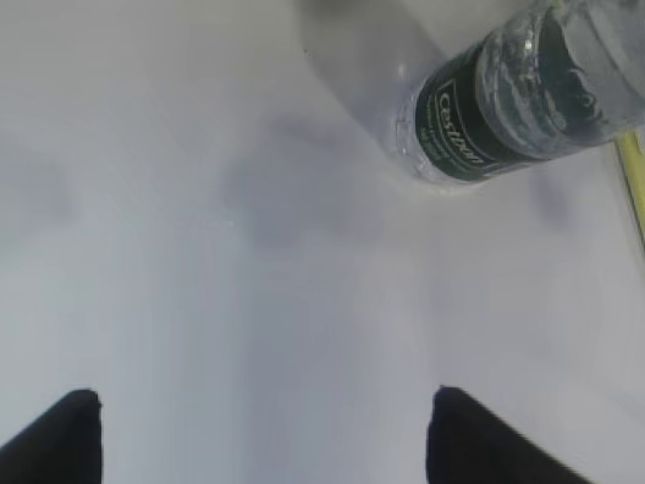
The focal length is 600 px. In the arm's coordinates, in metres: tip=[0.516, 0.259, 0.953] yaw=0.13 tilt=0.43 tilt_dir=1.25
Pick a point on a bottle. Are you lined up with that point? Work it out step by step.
Bottle: pixel (551, 86)
Spot straight below the gripper: (189, 343)
Offset right in the picture ≈ 0.112 m
Offset up in the picture ≈ 0.097 m
Picture right, in the arm's axes = (cos(yaw), sin(yaw)) = (cos(0.13), sin(0.13)) = (0.992, 0.130)
Picture up, in the arm's axes = (-sin(yaw), cos(yaw)) = (-0.130, 0.992)
Move = offset right * picture right + offset up * picture up = 0.112 * (0.992, 0.130) + 0.097 * (-0.130, 0.992) = (0.098, 0.111) m
Target = tip + move = (0.516, 0.259) + (0.098, 0.111) = (0.614, 0.370) m
Length of the move = sqrt(0.098^2 + 0.111^2) = 0.148 m
Lined up (within 0.02 m)? 0.148 >= 0.02, so no
